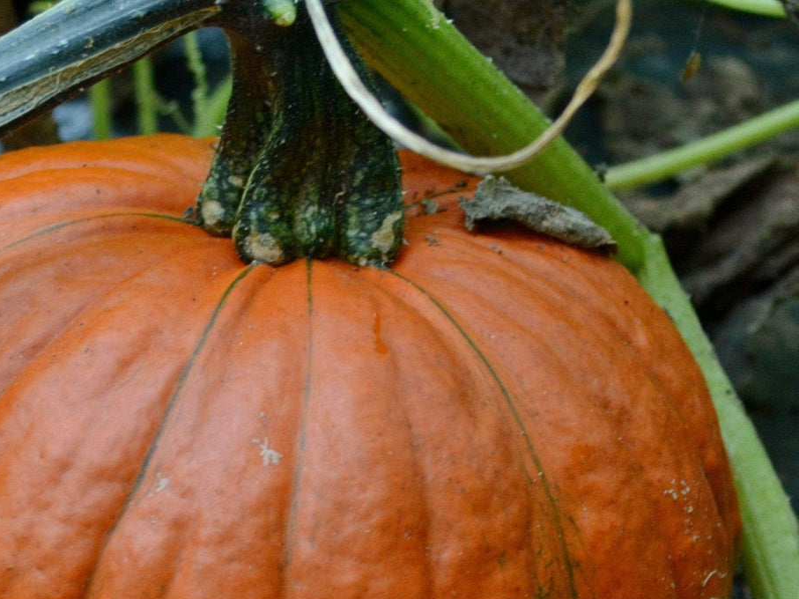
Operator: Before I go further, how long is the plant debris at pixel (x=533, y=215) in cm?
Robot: 4.2 cm.
